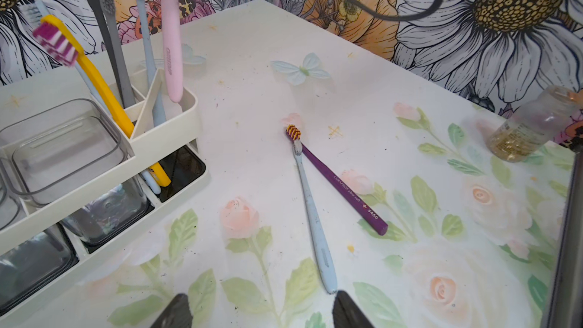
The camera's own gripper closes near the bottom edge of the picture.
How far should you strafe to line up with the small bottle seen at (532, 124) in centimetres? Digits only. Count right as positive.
35.8
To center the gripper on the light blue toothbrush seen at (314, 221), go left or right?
right
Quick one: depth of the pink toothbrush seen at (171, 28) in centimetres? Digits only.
17.9
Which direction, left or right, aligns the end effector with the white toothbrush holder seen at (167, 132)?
left
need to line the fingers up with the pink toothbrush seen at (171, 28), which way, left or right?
left
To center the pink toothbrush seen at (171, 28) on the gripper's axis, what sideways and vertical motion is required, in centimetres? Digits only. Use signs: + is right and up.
-6.6, 9.0
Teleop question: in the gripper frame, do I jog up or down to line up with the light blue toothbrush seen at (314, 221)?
down
